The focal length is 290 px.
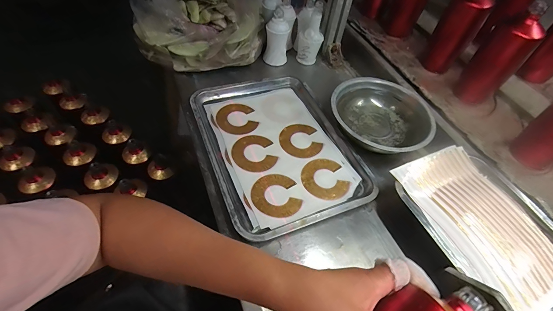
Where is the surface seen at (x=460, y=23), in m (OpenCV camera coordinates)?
(0.408, -0.292, 0.633)

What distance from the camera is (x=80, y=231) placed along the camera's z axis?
258 millimetres

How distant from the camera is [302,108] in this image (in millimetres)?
600

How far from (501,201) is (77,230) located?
568 millimetres

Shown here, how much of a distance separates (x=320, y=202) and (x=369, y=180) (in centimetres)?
9.5

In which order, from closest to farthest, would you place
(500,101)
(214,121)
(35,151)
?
(214,121) → (500,101) → (35,151)

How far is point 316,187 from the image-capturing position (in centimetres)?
49.5

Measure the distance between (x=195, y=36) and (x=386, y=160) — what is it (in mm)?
476

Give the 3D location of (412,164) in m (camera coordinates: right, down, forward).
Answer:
(0.221, 0.015, 0.463)

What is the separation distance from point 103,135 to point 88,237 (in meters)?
0.614

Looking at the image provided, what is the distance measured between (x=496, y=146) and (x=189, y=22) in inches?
27.17

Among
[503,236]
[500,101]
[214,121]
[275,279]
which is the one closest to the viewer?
[275,279]

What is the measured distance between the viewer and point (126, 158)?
0.737 m

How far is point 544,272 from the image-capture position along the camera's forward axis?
0.396 meters

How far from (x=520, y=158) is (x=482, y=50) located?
0.765 feet

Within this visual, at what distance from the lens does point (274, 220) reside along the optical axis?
17.41 inches

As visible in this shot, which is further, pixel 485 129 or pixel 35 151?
pixel 35 151

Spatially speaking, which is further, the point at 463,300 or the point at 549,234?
the point at 549,234

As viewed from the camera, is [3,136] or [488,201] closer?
[488,201]

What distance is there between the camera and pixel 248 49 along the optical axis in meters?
0.648

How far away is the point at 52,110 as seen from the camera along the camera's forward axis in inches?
34.29

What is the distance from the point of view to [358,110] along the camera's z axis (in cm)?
61.8

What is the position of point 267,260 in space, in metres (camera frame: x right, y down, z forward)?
(-0.007, 0.089, 0.243)
